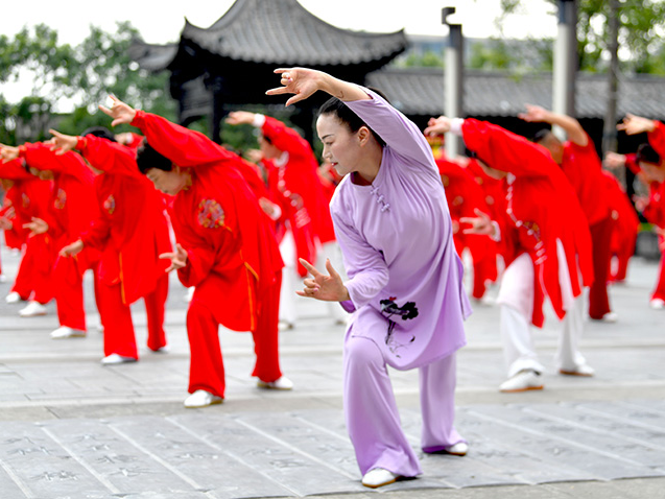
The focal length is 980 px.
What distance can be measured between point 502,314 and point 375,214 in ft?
8.53

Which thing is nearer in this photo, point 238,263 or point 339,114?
point 339,114

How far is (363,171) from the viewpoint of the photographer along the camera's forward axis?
4.05 m

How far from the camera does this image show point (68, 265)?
8.42 meters

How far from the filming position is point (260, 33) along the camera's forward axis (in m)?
18.7

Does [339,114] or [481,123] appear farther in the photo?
[481,123]

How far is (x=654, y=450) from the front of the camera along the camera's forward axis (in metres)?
4.66

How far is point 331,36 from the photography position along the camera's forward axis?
19.0 metres

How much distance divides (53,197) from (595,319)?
5.64 metres

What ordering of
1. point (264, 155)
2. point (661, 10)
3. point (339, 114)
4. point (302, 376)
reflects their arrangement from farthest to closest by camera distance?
point (661, 10) → point (264, 155) → point (302, 376) → point (339, 114)

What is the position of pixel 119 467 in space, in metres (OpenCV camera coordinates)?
(-0.91, 0.93, 4.16)

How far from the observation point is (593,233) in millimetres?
10295

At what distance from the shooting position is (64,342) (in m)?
8.11

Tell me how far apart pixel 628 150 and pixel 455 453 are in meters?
18.9

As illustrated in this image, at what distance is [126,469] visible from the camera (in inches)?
163

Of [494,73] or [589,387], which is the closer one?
[589,387]

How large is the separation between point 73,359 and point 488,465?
3846 millimetres

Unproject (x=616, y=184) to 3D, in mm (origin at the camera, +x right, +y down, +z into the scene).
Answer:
(3251, -747, 11188)

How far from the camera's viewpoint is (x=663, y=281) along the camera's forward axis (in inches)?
438

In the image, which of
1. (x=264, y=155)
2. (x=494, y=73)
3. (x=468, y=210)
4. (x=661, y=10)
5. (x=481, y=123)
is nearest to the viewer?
(x=481, y=123)

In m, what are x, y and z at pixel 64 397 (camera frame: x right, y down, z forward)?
(-1.57, 0.87, 5.71)

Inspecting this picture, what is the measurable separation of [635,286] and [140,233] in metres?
8.82

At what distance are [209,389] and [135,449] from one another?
3.61 ft
